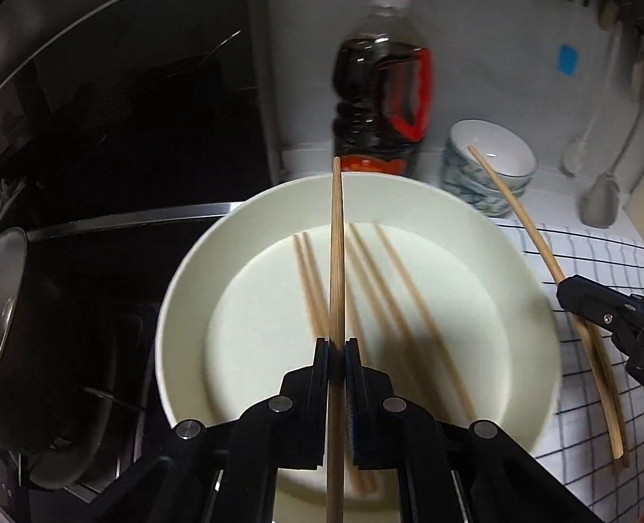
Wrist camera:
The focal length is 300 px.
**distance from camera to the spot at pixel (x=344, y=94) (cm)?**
Roughly 24.2cm.

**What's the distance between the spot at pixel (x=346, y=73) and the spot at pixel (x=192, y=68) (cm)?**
Best guess: 14.8cm.

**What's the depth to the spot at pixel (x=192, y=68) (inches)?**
It's about 8.7in away.

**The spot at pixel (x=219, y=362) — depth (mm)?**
Looks like 217mm.

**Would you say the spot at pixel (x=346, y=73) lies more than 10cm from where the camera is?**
yes

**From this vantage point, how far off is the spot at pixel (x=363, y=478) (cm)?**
Estimated at 16.0cm.

